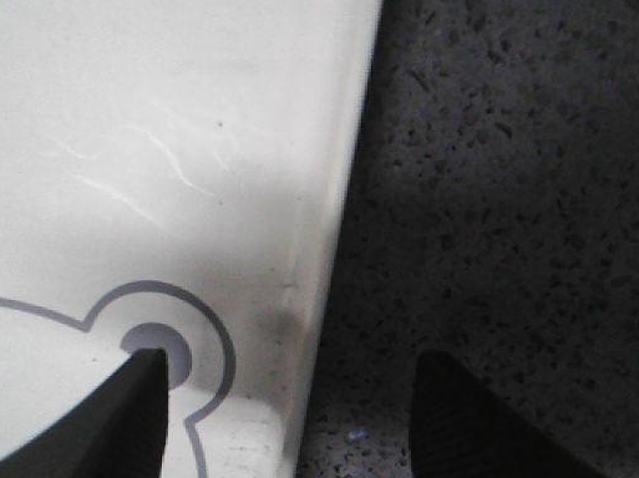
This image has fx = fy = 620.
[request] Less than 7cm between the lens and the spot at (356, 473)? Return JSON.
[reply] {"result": false}
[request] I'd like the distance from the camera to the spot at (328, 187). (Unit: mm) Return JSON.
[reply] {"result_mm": 126}
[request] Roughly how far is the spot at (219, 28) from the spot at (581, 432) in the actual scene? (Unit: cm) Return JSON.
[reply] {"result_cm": 11.3}
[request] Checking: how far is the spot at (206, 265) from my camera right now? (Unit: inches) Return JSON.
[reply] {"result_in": 5.3}
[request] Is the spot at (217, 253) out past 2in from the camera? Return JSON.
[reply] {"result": true}
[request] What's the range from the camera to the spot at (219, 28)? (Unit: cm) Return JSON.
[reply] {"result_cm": 12.0}
